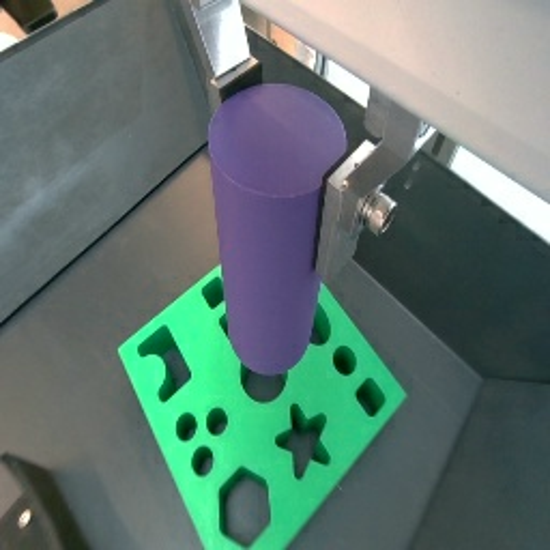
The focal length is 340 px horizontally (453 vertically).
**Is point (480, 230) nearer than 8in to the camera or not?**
no

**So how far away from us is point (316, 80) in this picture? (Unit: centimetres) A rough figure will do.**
43cm

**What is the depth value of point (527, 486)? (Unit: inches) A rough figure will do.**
12in

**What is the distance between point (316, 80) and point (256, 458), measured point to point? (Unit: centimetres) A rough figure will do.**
35cm

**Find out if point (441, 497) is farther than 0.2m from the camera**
yes

